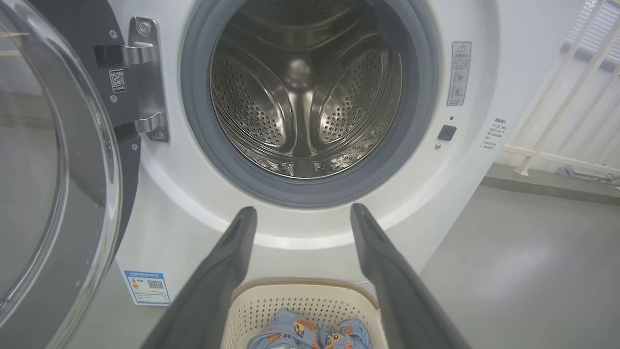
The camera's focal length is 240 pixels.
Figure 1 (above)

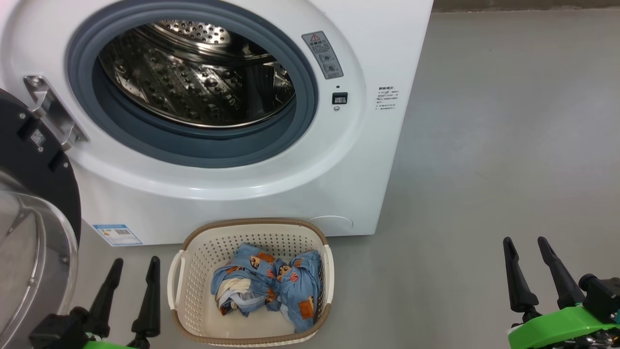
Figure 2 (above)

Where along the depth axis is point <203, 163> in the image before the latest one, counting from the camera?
~34.0 centimetres

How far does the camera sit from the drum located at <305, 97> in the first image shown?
~64.1 centimetres

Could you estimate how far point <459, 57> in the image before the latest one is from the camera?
~29.8 centimetres

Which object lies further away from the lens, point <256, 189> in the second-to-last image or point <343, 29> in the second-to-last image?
point <343, 29> in the second-to-last image

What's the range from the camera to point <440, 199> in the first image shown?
~40.4 centimetres

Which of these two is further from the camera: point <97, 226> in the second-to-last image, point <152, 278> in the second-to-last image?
point <152, 278> in the second-to-last image

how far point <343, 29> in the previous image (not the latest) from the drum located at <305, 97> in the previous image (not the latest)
~18.4 centimetres

